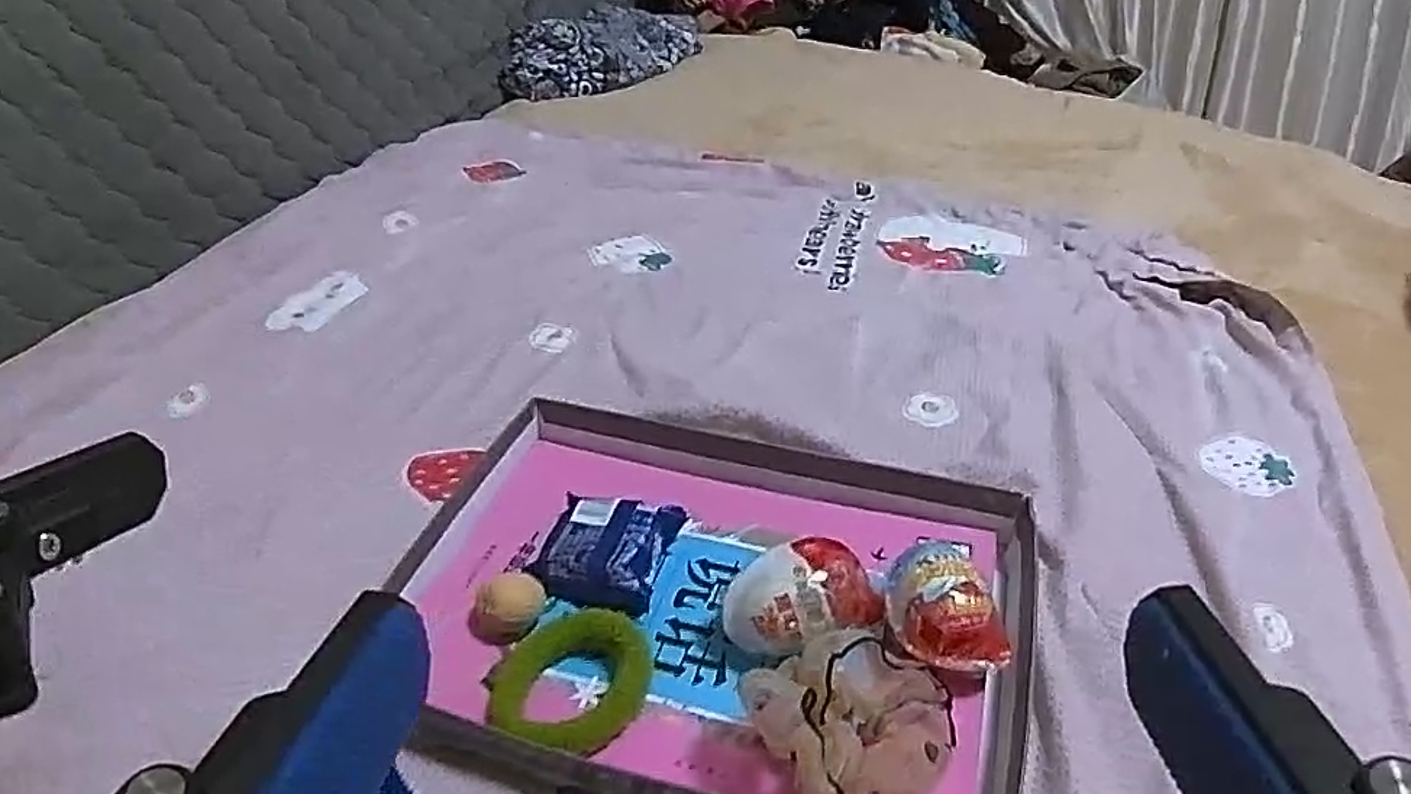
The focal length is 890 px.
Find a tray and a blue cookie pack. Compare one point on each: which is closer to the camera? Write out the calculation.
Tray: at (690, 748), depth ~ 36.7 cm
Blue cookie pack: at (601, 551), depth ~ 43.5 cm
Depths: 36.7 < 43.5
Closer: tray
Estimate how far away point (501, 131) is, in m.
1.005
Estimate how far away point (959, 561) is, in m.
0.415
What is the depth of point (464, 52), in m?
1.180
